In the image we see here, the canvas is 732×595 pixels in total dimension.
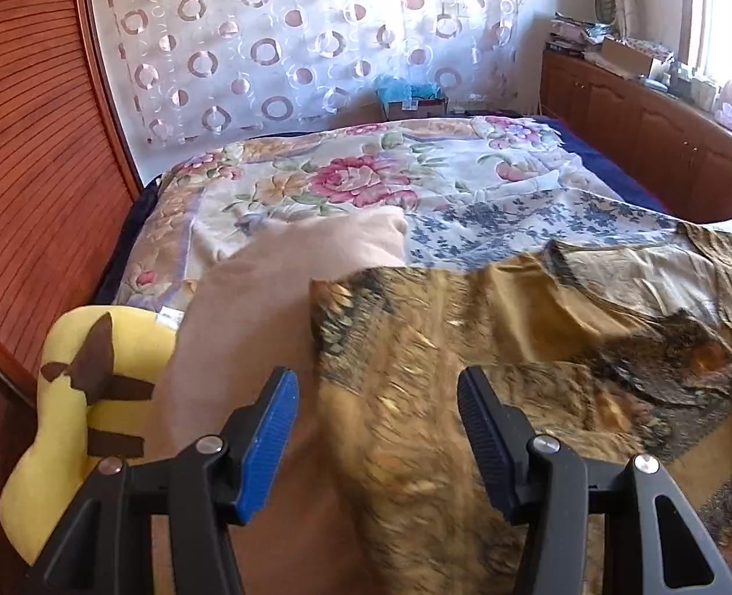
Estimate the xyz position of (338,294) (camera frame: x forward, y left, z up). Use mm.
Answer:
(166, 13, 1)

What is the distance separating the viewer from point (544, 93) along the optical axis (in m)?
1.750

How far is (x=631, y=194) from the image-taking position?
2.598 ft

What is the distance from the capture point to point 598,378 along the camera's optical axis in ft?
0.586

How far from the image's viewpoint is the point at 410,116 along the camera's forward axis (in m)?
1.554

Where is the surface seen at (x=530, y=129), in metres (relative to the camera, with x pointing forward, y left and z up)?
(1.112, -0.600, 0.614)

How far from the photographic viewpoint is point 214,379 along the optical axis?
6.44 inches

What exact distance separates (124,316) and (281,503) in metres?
0.303

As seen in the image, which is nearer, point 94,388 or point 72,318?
point 94,388

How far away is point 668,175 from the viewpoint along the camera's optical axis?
41.93 inches

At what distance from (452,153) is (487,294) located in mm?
900

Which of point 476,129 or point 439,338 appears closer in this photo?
point 439,338

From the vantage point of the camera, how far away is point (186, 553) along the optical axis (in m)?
0.045

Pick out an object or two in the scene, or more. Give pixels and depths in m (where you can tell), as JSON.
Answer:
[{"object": "ribbed wooden headboard", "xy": [3, 158]}, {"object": "yellow plush toy", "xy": [85, 397], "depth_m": 0.239}, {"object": "mustard patterned shirt", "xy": [499, 362], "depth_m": 0.194}, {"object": "beige pillow", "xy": [266, 315], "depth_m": 0.180}]

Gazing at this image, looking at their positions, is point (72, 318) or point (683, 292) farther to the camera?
point (72, 318)

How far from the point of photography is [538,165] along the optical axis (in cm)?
92.0

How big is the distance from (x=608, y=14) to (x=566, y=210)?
6.696ft

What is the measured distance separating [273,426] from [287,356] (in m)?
0.073
